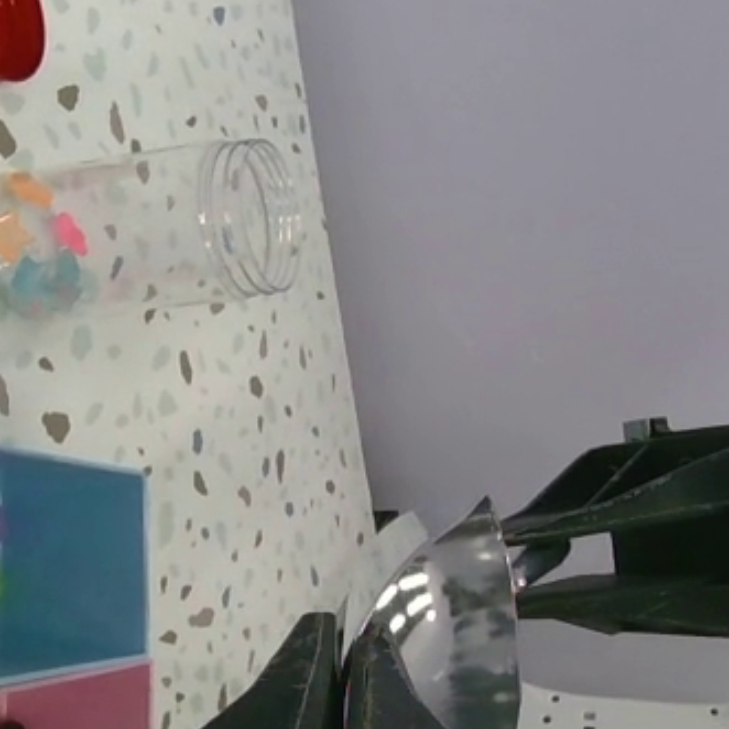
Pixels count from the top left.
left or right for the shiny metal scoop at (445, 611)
Right
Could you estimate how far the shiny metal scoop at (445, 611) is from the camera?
Approx. 0.150 m
